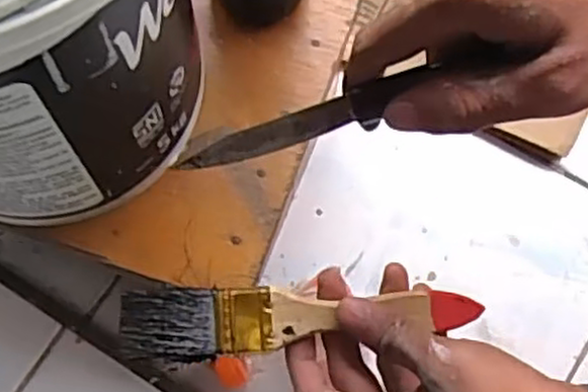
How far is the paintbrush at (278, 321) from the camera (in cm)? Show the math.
Edges: (119, 323), (473, 323)
Physical size across the view ~ 16.7 cm
Size in the image = 473 - 119 = 354 px
Focal length ~ 740 px
Distance from the camera = focal length * physical size / size in the image = 740 * 16.7 / 354 = 34.9 cm
